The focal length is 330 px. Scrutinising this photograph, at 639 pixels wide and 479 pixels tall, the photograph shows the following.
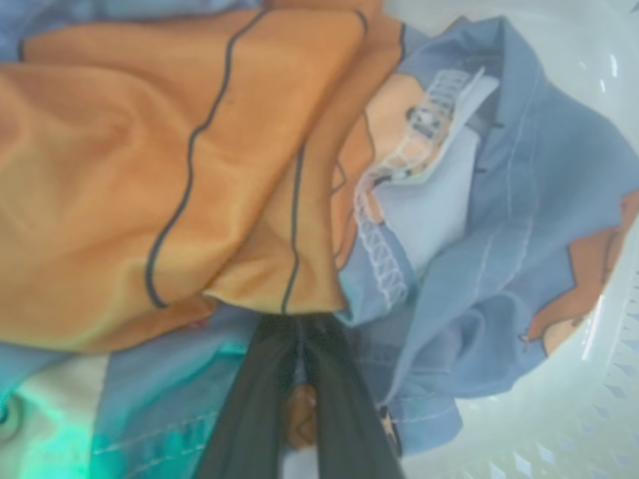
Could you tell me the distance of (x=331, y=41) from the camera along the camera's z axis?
7.1 centimetres

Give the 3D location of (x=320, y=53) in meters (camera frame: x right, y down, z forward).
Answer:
(0.000, -0.041, 0.071)

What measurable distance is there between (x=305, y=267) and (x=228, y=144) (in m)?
0.032

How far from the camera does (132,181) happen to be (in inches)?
2.66

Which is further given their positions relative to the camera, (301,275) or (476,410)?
(476,410)

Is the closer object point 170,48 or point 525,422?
point 170,48

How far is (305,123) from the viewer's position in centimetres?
7.1

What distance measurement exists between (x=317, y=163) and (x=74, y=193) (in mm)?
51

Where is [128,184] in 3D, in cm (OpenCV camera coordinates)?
(-4.0, -1.2, 6.7)

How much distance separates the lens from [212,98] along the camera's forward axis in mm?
71

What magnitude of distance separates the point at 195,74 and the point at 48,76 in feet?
0.103

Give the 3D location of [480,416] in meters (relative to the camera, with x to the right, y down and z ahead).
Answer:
(0.071, 0.078, 0.147)

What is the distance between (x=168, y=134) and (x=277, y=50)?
3.0 cm

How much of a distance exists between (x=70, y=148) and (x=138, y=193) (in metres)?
0.016

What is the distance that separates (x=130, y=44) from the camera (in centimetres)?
6.9

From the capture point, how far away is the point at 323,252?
0.243 ft

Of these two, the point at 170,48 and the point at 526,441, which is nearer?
the point at 170,48

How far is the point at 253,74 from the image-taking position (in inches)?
2.75

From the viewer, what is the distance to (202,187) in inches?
2.76

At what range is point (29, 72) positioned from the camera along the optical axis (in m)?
0.064
